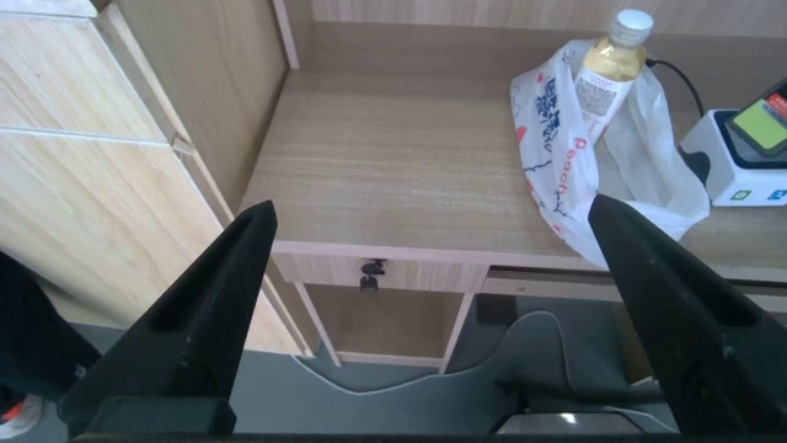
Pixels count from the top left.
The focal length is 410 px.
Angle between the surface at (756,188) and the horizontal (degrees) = 79
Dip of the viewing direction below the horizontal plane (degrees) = 55
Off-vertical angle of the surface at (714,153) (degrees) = 2
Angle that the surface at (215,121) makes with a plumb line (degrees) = 2
